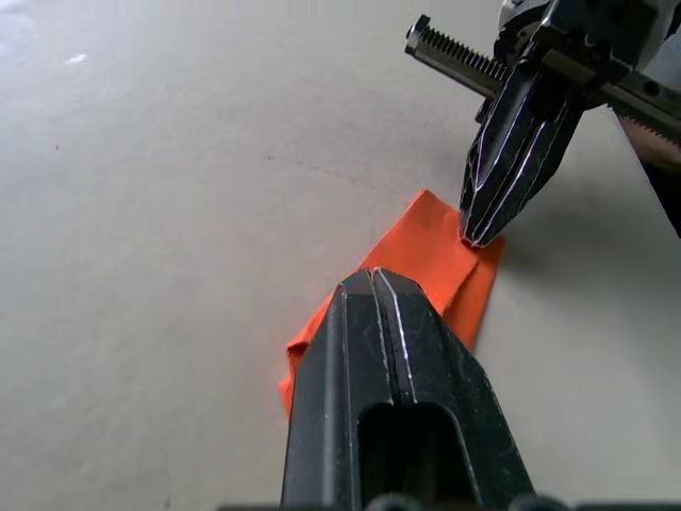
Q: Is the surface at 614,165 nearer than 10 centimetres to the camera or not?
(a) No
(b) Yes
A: a
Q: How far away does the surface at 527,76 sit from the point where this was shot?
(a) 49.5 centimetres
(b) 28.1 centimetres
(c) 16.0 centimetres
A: c
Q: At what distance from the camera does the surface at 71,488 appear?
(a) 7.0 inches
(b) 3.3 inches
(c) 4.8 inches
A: b
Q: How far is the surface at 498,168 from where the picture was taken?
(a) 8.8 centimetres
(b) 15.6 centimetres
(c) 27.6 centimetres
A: b
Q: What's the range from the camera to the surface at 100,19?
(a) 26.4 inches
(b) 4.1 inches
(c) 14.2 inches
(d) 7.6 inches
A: d
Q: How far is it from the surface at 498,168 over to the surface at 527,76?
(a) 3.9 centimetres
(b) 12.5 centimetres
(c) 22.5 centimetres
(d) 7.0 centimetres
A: a
